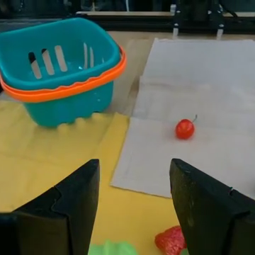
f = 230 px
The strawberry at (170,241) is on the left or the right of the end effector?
right

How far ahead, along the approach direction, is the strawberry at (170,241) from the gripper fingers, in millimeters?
51 mm

